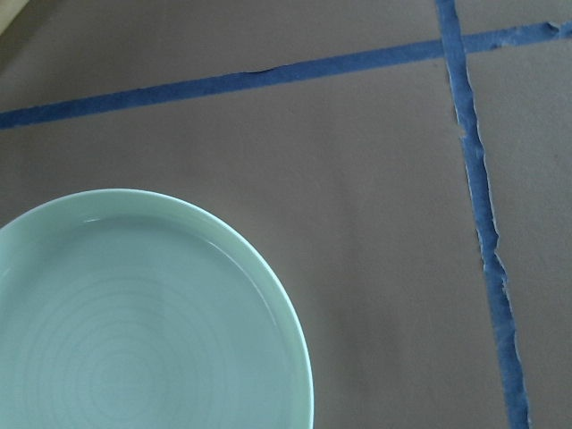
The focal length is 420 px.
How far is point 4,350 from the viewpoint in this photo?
20.5 cm

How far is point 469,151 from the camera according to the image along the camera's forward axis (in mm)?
198

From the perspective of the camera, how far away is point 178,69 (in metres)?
0.22

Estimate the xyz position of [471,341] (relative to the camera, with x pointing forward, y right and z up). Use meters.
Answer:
(0.187, 0.083, -0.056)

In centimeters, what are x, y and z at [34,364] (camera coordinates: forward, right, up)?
(20.3, -12.4, -7.2)

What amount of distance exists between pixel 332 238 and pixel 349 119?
6.0 centimetres

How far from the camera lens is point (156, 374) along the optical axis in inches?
7.76

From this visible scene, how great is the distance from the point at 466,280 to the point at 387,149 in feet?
0.23

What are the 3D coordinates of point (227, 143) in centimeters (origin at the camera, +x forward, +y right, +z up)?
(21.1, -3.0, 3.7)

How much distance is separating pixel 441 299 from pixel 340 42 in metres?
0.14

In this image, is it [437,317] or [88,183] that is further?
[88,183]

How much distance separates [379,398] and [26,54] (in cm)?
25.7

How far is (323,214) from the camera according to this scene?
7.91 inches

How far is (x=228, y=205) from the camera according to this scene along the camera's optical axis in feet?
0.68

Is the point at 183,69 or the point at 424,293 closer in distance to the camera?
the point at 424,293

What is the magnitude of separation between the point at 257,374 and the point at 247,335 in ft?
0.06

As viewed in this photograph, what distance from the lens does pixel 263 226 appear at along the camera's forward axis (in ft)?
0.67

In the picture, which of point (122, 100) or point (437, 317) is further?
point (122, 100)

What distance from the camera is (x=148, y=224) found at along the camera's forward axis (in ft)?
0.67

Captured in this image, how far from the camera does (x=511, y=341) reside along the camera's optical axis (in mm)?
185

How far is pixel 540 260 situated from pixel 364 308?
8.2 cm
